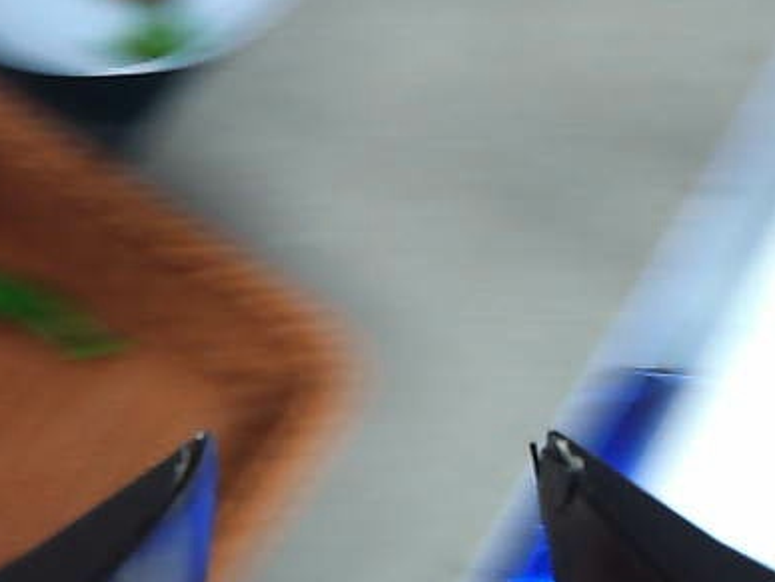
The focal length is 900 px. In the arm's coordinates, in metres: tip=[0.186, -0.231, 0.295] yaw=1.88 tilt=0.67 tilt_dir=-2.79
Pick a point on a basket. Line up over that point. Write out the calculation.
Basket: at (26, 463)
Where the gripper would land: (406, 536)
Gap right in the image ≈ -0.164 m
Gap up in the image ≈ 0.032 m
Image right, in the arm's axes = (cos(yaw), sin(yaw)) = (cos(1.88), sin(1.88)) = (-0.304, 0.953)
Image up, in the arm's axes = (-sin(yaw), cos(yaw)) = (-0.953, -0.304)
Move = gap right × image right + gap up × image up = -0.164 × (-0.304, 0.953) + 0.032 × (-0.953, -0.304) = (0.019, -0.166) m
New position = tip + move = (0.186, -0.231) + (0.019, -0.166) = (0.205, -0.397) m
Length of the move = √(0.019² + (-0.166)²) = 0.167 m
Lined up before moving (within 0.02 m)? 0.167 ≥ 0.02, so no
